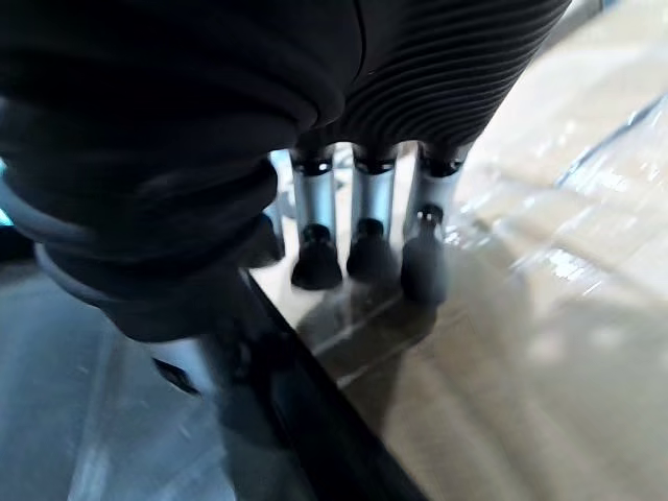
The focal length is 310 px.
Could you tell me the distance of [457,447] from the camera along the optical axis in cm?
6.6

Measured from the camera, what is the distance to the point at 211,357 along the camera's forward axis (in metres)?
0.071

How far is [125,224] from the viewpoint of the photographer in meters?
0.044

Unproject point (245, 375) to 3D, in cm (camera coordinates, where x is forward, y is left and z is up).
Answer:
(7.7, 2.0, -2.7)

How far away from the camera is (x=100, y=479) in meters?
0.089

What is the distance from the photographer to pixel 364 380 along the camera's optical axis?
8.7 centimetres

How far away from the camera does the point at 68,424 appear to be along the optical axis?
0.106 meters

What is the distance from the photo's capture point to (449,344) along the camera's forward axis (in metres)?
0.084

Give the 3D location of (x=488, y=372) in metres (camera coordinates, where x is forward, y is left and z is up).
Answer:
(0.073, -0.038, -0.025)

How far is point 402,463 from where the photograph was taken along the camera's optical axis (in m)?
0.066

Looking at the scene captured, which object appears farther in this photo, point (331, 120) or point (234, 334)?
point (234, 334)

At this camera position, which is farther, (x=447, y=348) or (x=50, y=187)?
(x=447, y=348)

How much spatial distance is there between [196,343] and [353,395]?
1.70 inches

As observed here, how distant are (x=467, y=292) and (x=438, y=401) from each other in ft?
0.112

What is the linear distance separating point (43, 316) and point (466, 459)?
0.180 m

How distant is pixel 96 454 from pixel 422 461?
3.74 inches

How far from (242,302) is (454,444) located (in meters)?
0.054

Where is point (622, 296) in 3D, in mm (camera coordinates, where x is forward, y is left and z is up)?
(87, -82, -9)

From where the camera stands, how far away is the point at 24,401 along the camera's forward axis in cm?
11.5

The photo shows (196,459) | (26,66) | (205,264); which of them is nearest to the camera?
(26,66)

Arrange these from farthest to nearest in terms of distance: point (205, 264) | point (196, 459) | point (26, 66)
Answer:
point (196, 459) → point (205, 264) → point (26, 66)

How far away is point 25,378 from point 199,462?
97 mm

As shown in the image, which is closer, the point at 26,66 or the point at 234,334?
the point at 26,66
